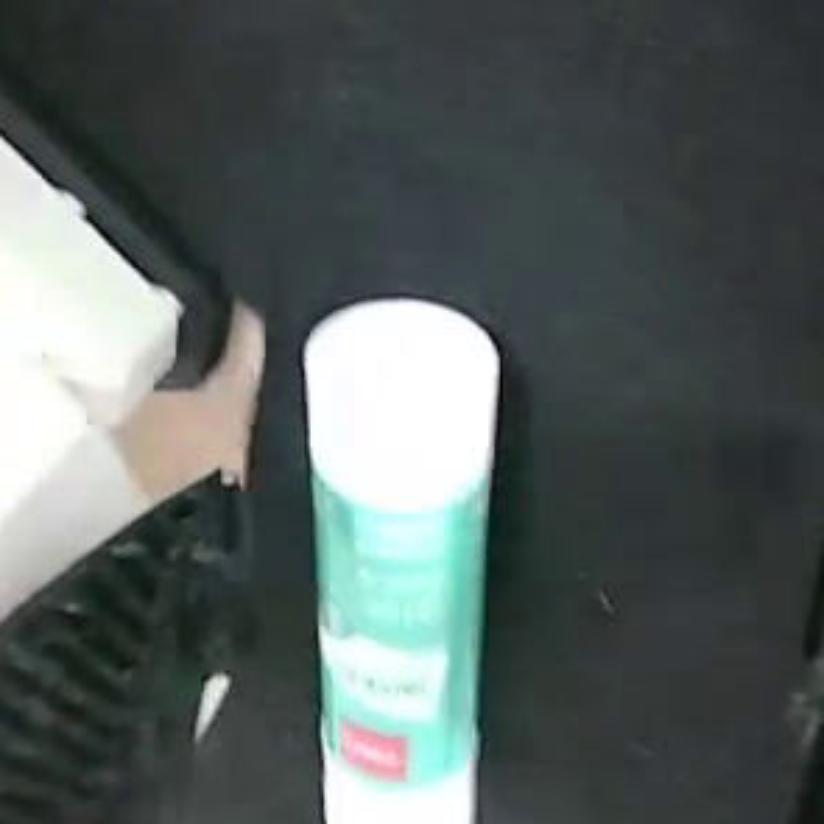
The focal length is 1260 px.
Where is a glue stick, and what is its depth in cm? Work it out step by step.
Location: (400, 585)
Edges: (317, 597), (484, 597)
Size in pixels = 484 − 317 = 167 px
Physical size ≈ 2.0 cm
Depth = focal length × physical size ÷ size in pixels = 1260 × 2.0 ÷ 167 = 15.1 cm
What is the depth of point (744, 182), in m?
0.121
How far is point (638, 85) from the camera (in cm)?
12.0
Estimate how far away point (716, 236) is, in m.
0.125
